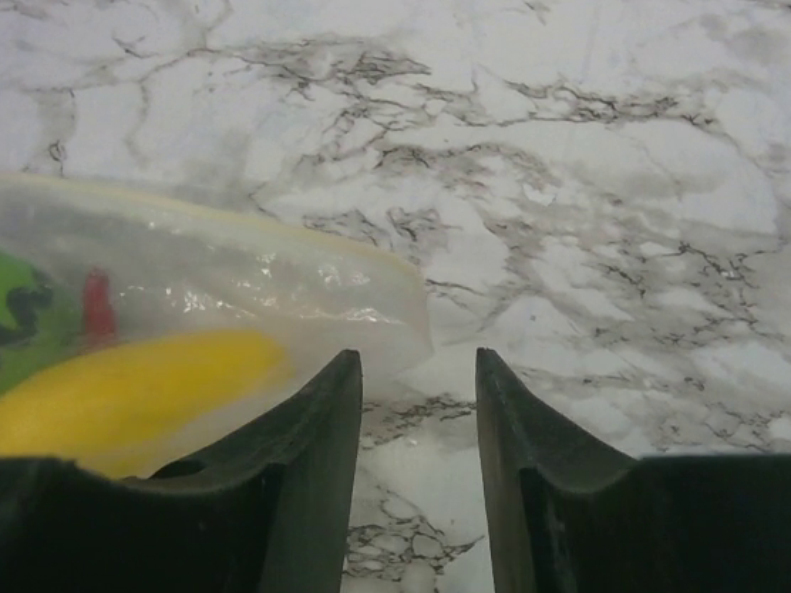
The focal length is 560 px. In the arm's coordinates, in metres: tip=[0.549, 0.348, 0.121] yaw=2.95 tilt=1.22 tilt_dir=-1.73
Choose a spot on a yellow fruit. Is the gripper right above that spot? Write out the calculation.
Yellow fruit: pixel (104, 404)
Where the gripper would land: (451, 411)
Offset right in the picture ≈ -0.109 m
Offset up in the picture ≈ -0.005 m
Picture right, in the arm's axes = (cos(yaw), sin(yaw)) = (cos(2.95), sin(2.95)) = (-0.982, 0.190)
Picture up, in the arm's axes = (-sin(yaw), cos(yaw)) = (-0.190, -0.982)
Move = offset right * picture right + offset up * picture up = -0.109 * (-0.982, 0.190) + (-0.005) * (-0.190, -0.982) = (0.108, -0.016) m
Goal = tip + move = (0.549, 0.348) + (0.108, -0.016) = (0.657, 0.332) m
Distance to move = sqrt(0.108^2 + (-0.016)^2) = 0.109 m
Lined up (within 0.02 m)? 0.109 >= 0.02, so no
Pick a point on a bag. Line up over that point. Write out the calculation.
Bag: pixel (151, 322)
Where the gripper would land: (451, 411)
Offset right in the picture ≈ -0.120 m
Offset up in the picture ≈ 0.034 m
Picture right, in the arm's axes = (cos(yaw), sin(yaw)) = (cos(2.95), sin(2.95)) = (-0.982, 0.190)
Picture up, in the arm's axes = (-sin(yaw), cos(yaw)) = (-0.190, -0.982)
Move = offset right * picture right + offset up * picture up = -0.120 * (-0.982, 0.190) + 0.034 * (-0.190, -0.982) = (0.111, -0.056) m
Goal = tip + move = (0.549, 0.348) + (0.111, -0.056) = (0.660, 0.292) m
Distance to move = sqrt(0.111^2 + (-0.056)^2) = 0.124 m
Lined up before moving (within 0.02 m)? 0.124 >= 0.02, so no
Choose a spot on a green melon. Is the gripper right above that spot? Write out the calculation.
Green melon: pixel (32, 322)
Where the gripper would land: (451, 411)
Offset right in the picture ≈ -0.156 m
Offset up in the picture ≈ 0.030 m
Picture right, in the arm's axes = (cos(yaw), sin(yaw)) = (cos(2.95), sin(2.95)) = (-0.982, 0.190)
Picture up, in the arm's axes = (-sin(yaw), cos(yaw)) = (-0.190, -0.982)
Move = offset right * picture right + offset up * picture up = -0.156 * (-0.982, 0.190) + 0.030 * (-0.190, -0.982) = (0.147, -0.059) m
Goal = tip + move = (0.549, 0.348) + (0.147, -0.059) = (0.696, 0.289) m
Distance to move = sqrt(0.147^2 + (-0.059)^2) = 0.158 m
Lined up (within 0.02 m)? 0.158 >= 0.02, so no
